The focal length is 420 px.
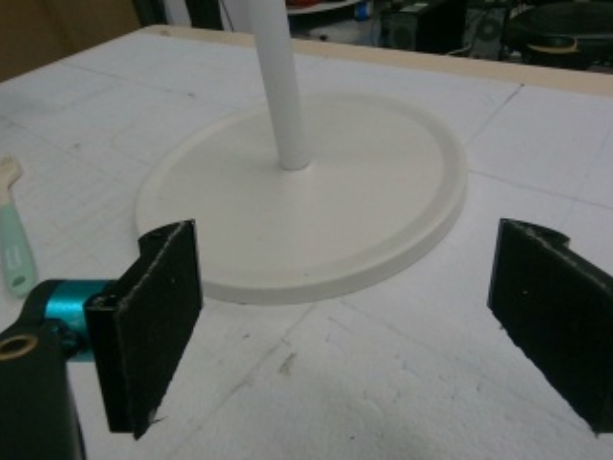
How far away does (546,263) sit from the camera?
0.081 m

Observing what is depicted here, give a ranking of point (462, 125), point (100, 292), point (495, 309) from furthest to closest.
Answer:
point (462, 125)
point (495, 309)
point (100, 292)

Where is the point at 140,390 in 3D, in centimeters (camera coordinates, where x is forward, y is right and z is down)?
(7.0, -2.8, 2.7)

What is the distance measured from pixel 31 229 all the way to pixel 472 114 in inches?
12.59

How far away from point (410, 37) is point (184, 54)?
1296 millimetres

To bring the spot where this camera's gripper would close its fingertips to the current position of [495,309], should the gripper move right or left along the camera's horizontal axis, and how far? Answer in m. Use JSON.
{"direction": "right", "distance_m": 0.038}

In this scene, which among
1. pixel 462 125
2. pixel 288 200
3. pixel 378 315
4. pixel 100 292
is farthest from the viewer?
pixel 462 125

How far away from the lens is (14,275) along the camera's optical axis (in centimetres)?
23.6

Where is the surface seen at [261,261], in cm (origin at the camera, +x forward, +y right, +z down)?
(20.5, -2.2, 1.5)

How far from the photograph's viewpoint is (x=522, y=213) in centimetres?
21.9

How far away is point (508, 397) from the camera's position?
14.9 cm

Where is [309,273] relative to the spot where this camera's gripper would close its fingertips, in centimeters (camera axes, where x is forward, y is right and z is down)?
(8.2, -0.6, 1.4)

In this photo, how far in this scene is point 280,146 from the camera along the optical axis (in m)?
0.254

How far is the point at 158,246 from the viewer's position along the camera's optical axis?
85 millimetres

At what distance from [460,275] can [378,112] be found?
153 millimetres

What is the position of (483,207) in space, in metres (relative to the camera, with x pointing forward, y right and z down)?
(0.227, 0.096, -0.012)

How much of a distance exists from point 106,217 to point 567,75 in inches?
14.43

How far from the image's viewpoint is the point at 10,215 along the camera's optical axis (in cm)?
28.8

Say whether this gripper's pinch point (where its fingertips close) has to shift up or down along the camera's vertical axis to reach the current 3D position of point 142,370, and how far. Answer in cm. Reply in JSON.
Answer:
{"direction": "down", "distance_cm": 1.8}

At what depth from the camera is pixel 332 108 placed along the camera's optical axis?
1.046 ft

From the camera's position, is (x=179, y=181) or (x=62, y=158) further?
(x=62, y=158)

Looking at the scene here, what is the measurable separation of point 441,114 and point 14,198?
0.329 meters

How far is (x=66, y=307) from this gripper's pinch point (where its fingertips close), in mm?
64

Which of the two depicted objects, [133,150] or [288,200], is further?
[133,150]

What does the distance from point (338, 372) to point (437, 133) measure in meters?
0.173

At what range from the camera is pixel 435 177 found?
23.5 centimetres
